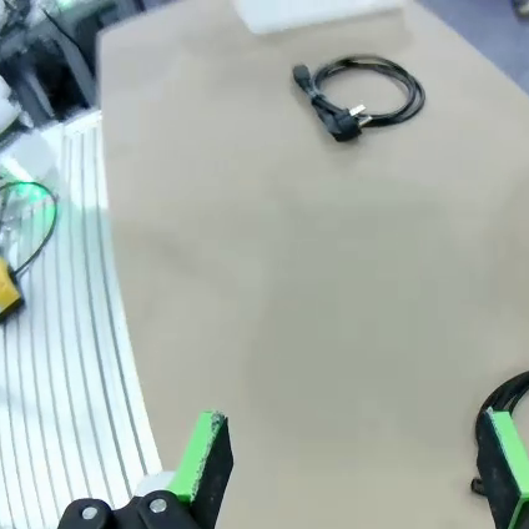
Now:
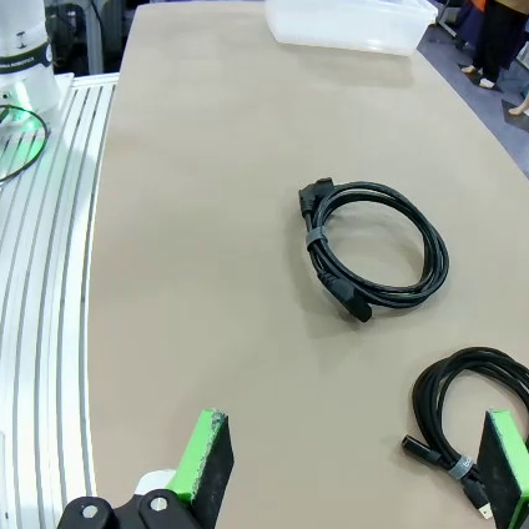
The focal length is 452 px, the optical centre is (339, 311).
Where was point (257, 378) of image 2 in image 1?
[320, 447]
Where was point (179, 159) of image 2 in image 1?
[187, 215]
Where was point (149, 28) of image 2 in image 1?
[119, 59]
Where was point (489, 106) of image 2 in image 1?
[498, 10]
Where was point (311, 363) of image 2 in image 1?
[369, 419]
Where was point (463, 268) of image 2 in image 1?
[508, 263]
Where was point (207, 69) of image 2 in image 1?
[190, 92]
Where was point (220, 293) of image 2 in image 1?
[265, 364]
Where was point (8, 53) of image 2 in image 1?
out of view
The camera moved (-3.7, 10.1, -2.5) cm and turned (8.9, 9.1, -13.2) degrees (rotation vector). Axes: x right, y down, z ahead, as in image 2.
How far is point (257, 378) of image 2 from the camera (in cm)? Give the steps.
In image 1: (320, 447)
Lens distortion: small
Without the rotation = (320, 447) rotated by (-8.9, -9.1, 13.2) degrees = (202, 515)
Shift in y = 515 − 378 = 137 px
Pixels from centre = 515 − 311 = 204 px
Depth = (focal length × move down − pixels from centre × move ahead) / shift = (452 × 10.1 − 204 × (-2.5)) / 137 = (4565.2 − (-510)) / 137 = 5075.2 / 137 = 37.0 cm
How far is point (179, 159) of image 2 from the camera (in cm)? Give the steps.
In image 1: (187, 215)
Lens distortion: too large to triangulate
Estimated depth ≈ 49.7 cm
